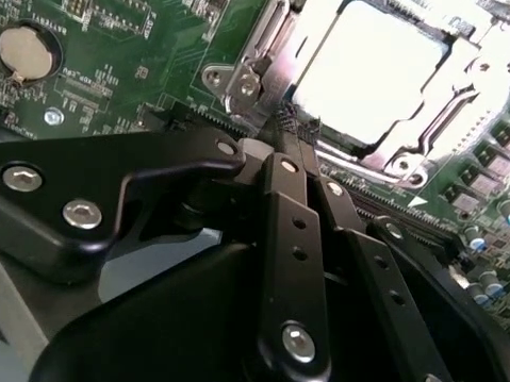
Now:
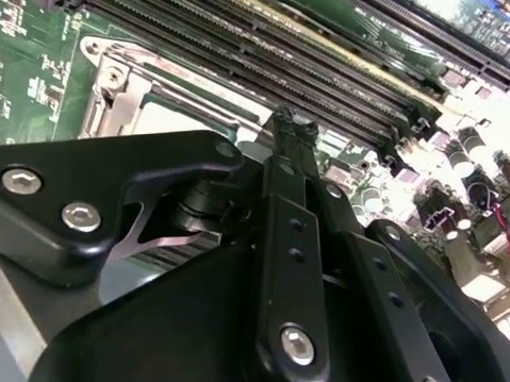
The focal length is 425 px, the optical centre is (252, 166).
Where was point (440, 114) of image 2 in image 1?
out of view
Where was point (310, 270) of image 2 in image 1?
on the gripper
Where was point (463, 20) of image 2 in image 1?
out of view
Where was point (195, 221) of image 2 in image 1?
moved
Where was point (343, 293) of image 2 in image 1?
on the gripper
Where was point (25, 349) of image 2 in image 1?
on the gripper
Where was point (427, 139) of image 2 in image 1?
out of view
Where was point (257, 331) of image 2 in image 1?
on the gripper
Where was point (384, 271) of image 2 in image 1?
on the gripper
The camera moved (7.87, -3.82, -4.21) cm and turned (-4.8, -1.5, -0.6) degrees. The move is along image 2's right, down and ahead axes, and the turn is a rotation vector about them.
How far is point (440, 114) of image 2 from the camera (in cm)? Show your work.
Same point in image 1: out of view, so can't triangulate
Depth ≈ 16.1 cm
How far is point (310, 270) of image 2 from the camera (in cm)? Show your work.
Same point in image 1: it moves with the camera, so can't triangulate
Depth ≈ 8.0 cm
